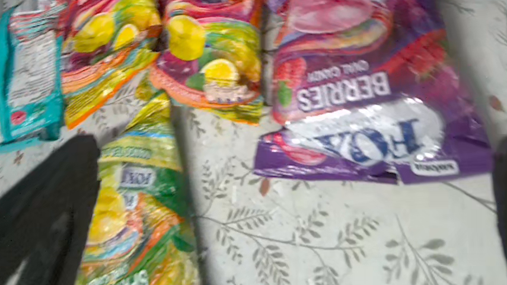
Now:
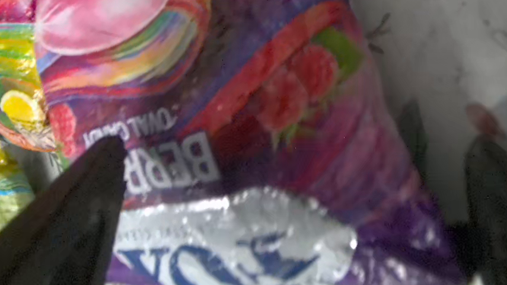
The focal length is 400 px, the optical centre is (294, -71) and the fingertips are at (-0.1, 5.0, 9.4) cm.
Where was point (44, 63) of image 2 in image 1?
[291, 37]
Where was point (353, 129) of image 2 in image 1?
[449, 80]
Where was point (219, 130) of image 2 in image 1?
[392, 71]
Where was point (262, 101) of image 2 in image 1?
[413, 61]
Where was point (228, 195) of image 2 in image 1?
[393, 98]
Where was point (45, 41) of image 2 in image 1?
[295, 26]
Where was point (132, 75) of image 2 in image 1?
[348, 44]
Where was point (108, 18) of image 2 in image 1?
[337, 19]
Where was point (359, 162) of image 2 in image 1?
[451, 93]
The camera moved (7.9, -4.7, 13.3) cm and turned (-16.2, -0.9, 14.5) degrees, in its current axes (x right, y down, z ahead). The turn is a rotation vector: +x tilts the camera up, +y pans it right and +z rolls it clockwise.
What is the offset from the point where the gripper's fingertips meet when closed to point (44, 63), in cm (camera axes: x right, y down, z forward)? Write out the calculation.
Same point in image 1: (291, 37)
Lens distortion: small
With the camera's turn undone = (291, 37) rotated by (16.2, 0.9, -14.5) degrees = (309, -81)
Shift in x = 309 − 44 = 265 px
Pixels from centre = 309 − 294 = 15 px
Depth = (focal length × move right − pixels from centre × move ahead) ÷ shift = (400 × 7.9 − 15 × 13.3) ÷ 265 = (3160 − 199.5) ÷ 265 = 2960.5 ÷ 265 = 11.2 cm
Right of the camera ≈ -7.0 cm
Down from the camera ≈ 3.5 cm
From the fingertips = (right, down, depth) − fingertips = (-7.0, 3.5, 11.2) − (-0.1, 5.0, 9.4) = (-6.9, -1.5, 1.8) cm
Would the fingertips close on that exact spot? no
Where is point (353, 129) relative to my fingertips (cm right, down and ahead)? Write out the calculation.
Same point in image 1: (449, 80)
Lens distortion: small
With the camera's turn undone = (449, 80) rotated by (16.2, 0.9, -14.5) degrees = (466, -79)
Shift in y = -79 − 129 = -208 px
Pixels from centre = -79 − (-71) = -8 px
Depth = (focal length × move down − pixels from centre × move ahead) ÷ shift = (400 × (-4.7) − (-8) × 13.3) ÷ (-208) = (-1880 − (-106.4)) ÷ (-208) = -1773.6 ÷ (-208) = 8.5 cm
Right of the camera ≈ 1.3 cm
Down from the camera ≈ 4.0 cm
From the fingertips = (right, down, depth) − fingertips = (1.3, 4.0, 8.5) − (-0.1, 5.0, 9.4) = (1.4, -1.0, -0.9) cm
Would the fingertips close on that exact spot? maybe
